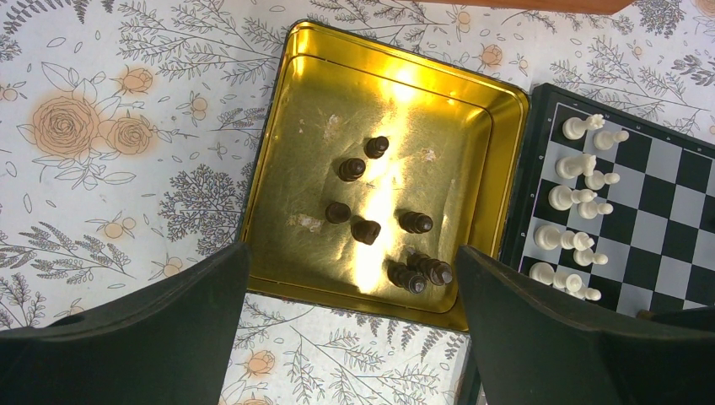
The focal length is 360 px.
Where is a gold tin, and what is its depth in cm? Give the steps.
Pixel: (361, 90)
Edge pixels: (260, 151), (505, 208)
Size in the image = √((505 − 260)² + (208 − 151)²) = 252 px
Actual size ≈ 17.8 cm
Distance from the camera = focal length × actual size / size in the image = 360 × 17.8 / 252 = 25.4 cm
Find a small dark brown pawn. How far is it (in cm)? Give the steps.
Pixel: (351, 169)
Edge pixels: (342, 179), (361, 159)
Size in the image = √((361 − 342)² + (179 − 159)²) = 28 px
Actual size ≈ 2.1 cm
Distance from the camera = focal length × actual size / size in the image = 360 × 2.1 / 28 = 27.0 cm
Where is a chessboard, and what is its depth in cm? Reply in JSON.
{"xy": [653, 236], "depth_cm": 30.4}
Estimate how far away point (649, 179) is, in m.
0.304
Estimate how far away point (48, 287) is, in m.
0.240
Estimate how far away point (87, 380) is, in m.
0.059
